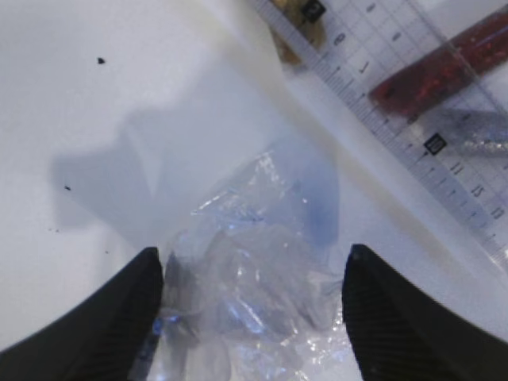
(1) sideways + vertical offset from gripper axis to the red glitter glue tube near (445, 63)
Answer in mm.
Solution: right 54 millimetres, then up 56 millimetres
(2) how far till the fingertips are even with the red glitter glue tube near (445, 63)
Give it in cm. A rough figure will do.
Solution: about 1 centimetre
